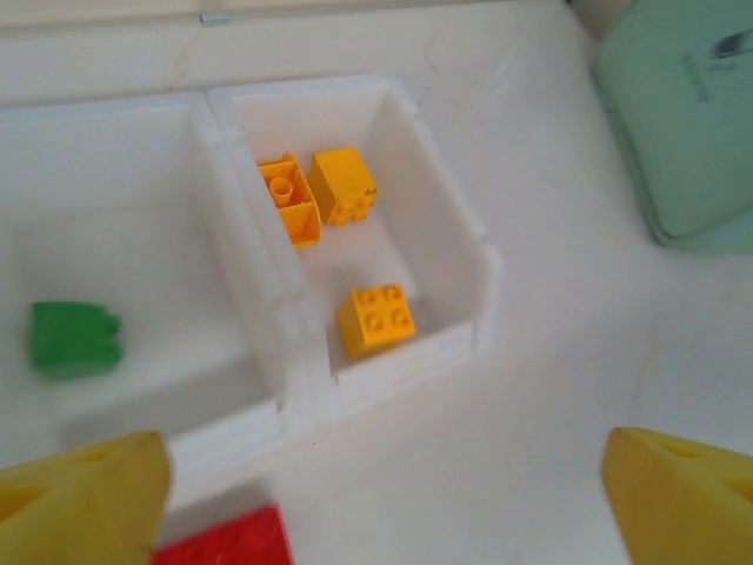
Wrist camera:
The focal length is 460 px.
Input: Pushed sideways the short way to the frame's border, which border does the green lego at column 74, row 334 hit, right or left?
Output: Left
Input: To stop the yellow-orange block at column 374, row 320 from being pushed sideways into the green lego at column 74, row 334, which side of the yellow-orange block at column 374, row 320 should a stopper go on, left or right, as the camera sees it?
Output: Left
